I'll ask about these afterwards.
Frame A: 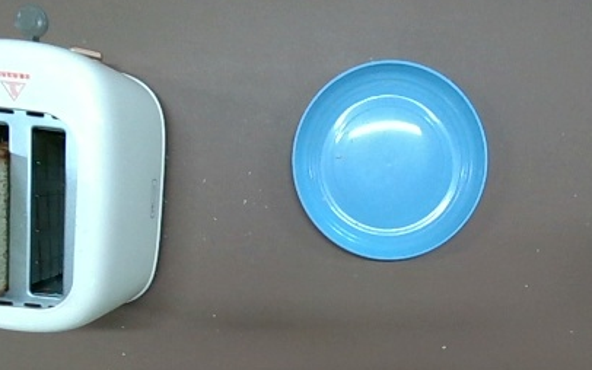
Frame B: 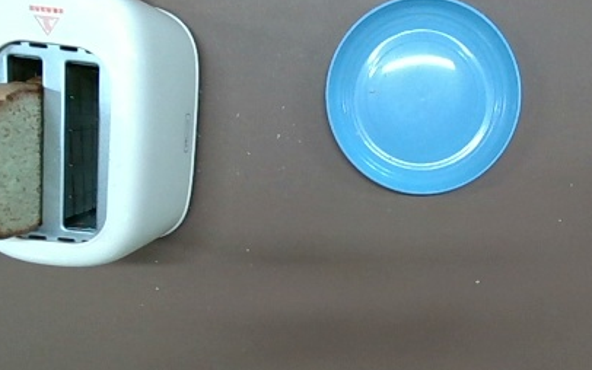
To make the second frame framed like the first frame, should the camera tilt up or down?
up
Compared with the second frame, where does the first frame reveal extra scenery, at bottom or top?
top
